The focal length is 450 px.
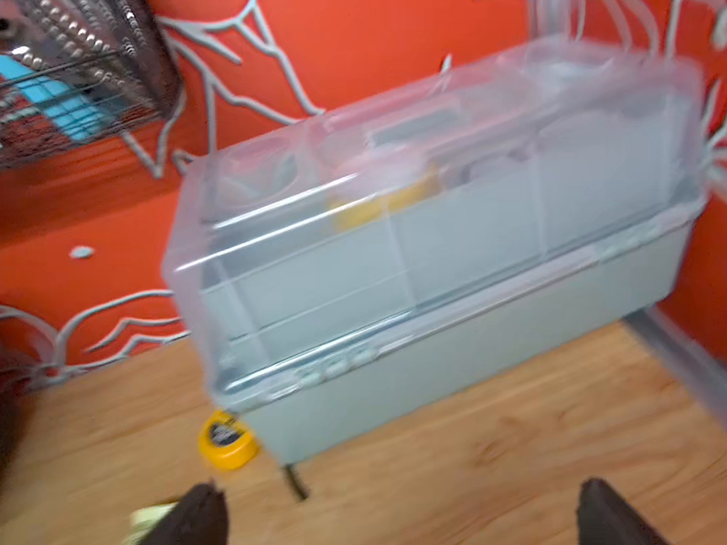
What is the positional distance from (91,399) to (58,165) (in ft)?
0.832

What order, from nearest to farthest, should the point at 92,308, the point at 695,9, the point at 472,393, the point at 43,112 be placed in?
the point at 695,9
the point at 43,112
the point at 472,393
the point at 92,308

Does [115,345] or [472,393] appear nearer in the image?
[472,393]

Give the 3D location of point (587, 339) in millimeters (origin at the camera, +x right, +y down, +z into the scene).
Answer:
(218, 60, 424)

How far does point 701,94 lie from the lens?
299mm

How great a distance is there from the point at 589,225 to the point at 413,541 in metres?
0.268

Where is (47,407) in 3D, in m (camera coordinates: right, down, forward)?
(-0.373, 0.149, 0.576)

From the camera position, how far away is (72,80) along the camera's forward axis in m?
0.336

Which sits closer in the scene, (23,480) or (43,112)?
(43,112)

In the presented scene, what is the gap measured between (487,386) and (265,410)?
199mm

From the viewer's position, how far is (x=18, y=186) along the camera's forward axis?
517 mm

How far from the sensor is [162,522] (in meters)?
0.085

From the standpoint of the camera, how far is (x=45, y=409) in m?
0.573

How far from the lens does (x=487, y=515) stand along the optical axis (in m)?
0.330

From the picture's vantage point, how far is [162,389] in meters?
0.542

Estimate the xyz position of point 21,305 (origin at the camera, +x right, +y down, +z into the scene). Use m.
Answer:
(-0.406, 0.035, 0.575)

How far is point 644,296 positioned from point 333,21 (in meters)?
0.421

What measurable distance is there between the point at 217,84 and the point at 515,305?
1.257 ft

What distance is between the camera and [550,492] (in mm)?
329

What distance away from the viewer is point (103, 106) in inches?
14.52

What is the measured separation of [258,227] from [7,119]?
0.237m

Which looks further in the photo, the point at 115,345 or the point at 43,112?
the point at 115,345

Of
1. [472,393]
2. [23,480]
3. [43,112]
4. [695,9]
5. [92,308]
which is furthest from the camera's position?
[92,308]
